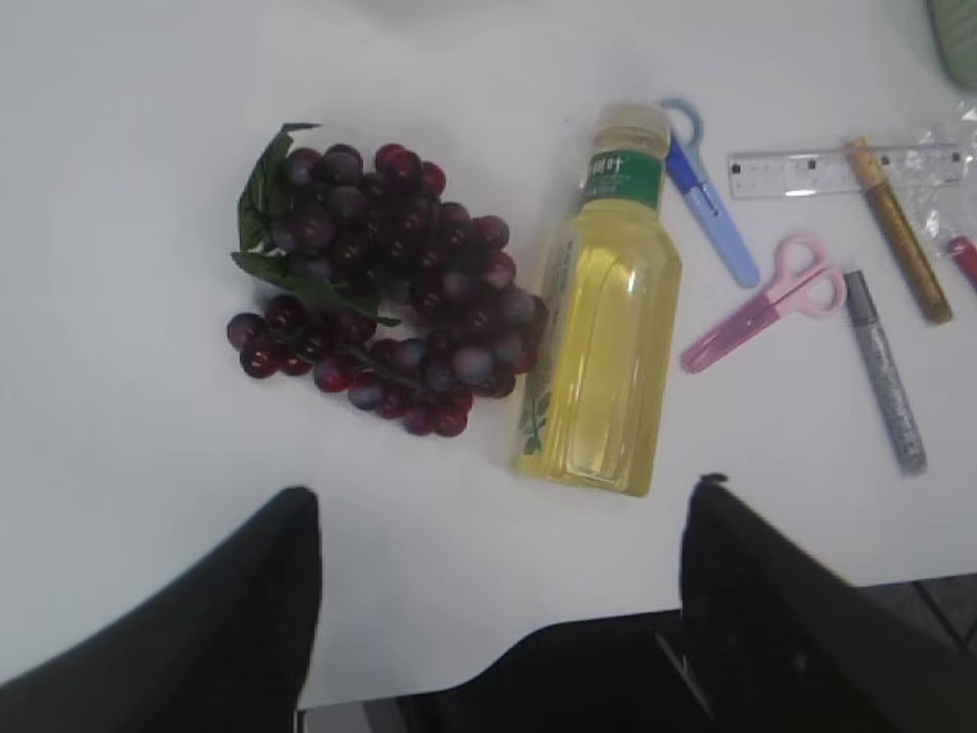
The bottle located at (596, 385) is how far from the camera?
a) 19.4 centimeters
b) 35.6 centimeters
b) 35.6 centimeters
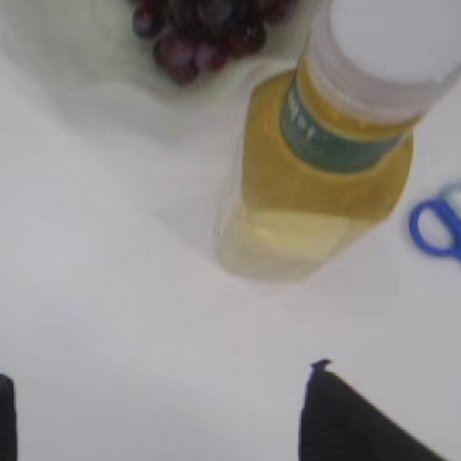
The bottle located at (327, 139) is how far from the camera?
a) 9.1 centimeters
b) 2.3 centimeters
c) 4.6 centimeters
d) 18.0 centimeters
d) 18.0 centimeters
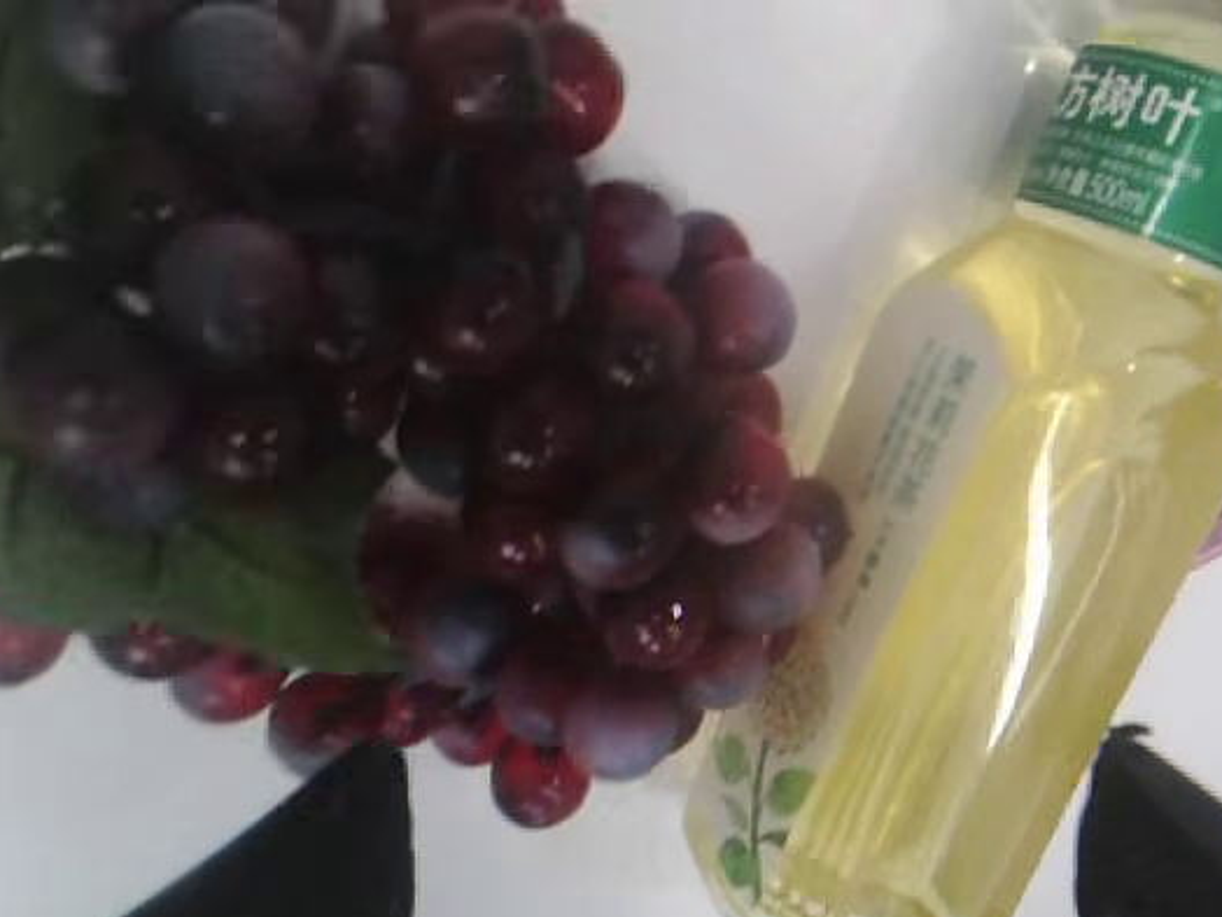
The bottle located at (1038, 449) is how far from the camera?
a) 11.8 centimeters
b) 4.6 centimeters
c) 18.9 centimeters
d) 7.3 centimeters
c) 18.9 centimeters
